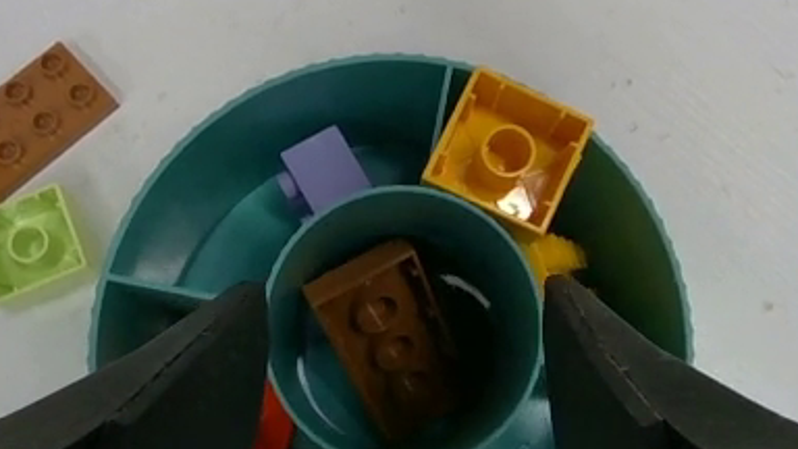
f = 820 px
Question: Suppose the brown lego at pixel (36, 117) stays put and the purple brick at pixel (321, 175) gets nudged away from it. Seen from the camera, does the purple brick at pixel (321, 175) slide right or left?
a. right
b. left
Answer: a

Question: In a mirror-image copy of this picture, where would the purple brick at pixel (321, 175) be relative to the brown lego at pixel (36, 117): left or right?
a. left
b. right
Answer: a

